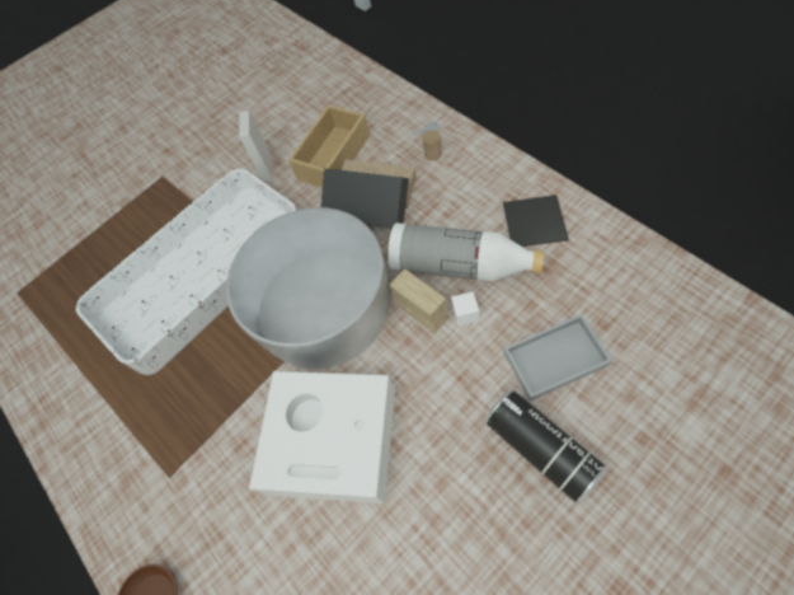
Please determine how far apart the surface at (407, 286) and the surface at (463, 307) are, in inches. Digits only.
3.1

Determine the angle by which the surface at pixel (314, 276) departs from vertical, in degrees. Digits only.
90

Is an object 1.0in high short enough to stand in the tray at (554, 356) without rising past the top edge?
No

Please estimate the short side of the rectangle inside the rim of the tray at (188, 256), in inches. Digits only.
5.8

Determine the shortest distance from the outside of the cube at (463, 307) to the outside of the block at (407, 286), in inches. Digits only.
0.4

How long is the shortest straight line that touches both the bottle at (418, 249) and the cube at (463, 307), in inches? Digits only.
0.9

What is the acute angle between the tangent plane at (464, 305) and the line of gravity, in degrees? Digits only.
90

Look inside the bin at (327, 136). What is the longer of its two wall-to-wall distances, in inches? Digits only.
4.7

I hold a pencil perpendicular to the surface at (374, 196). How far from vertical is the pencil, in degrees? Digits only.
38

